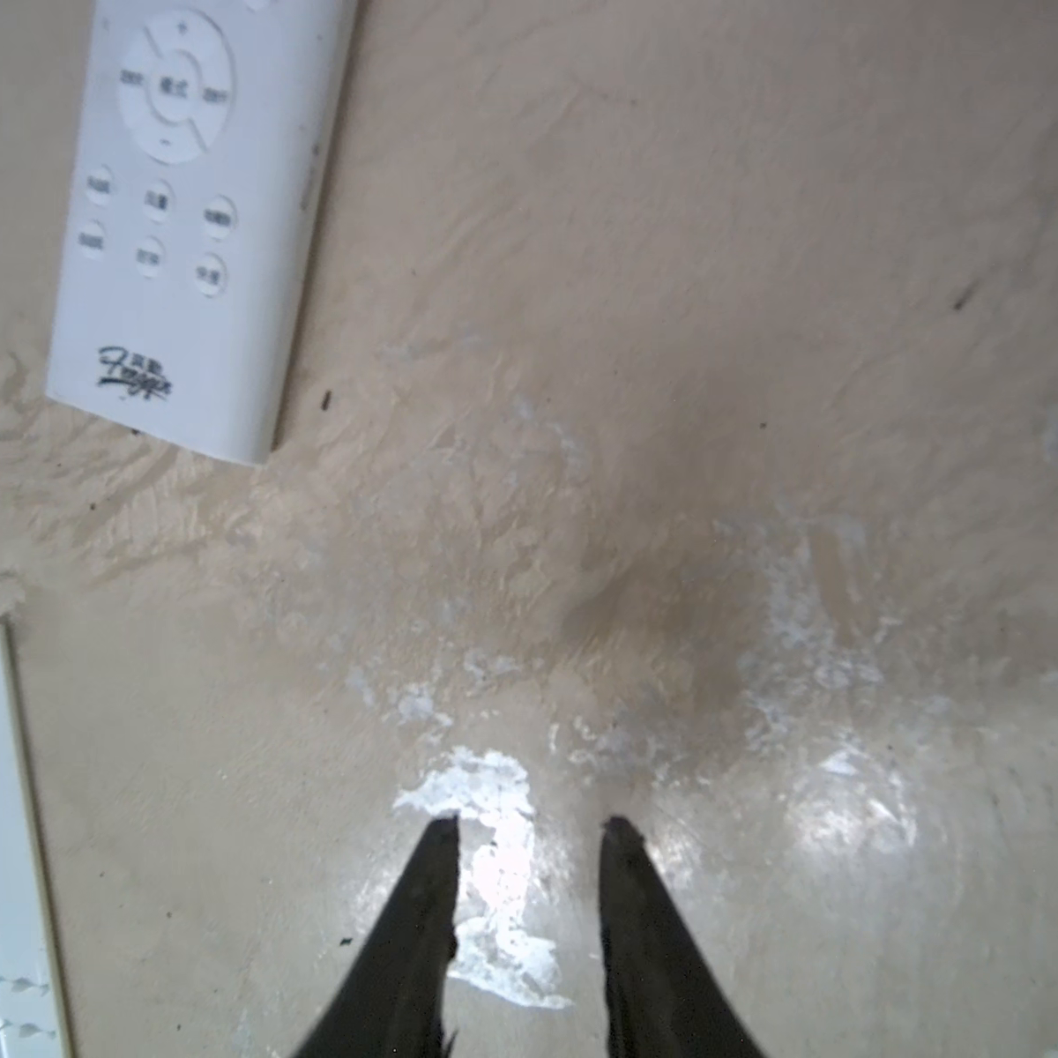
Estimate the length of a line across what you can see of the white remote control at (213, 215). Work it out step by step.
True size: about 5.4 cm
Edge pixels: (72, 188), (311, 234)
Size in the image = sqrt((311 - 72)^2 + (234 - 188)^2) = 243 px
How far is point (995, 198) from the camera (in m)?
0.104
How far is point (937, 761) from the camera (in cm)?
11.4
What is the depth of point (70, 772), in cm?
16.5
